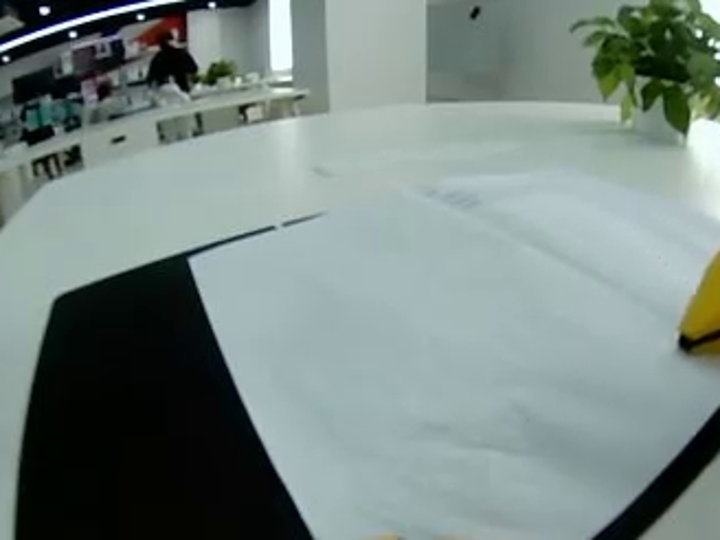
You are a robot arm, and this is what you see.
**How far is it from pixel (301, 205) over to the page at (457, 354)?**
around 25.6 centimetres

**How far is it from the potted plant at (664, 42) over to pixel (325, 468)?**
around 95.4 centimetres

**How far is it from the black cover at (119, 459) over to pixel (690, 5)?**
around 116.6 centimetres

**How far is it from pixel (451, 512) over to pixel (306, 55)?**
around 314.1 centimetres

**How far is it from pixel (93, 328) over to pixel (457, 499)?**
around 23.3 centimetres

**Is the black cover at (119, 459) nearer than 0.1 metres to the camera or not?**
no

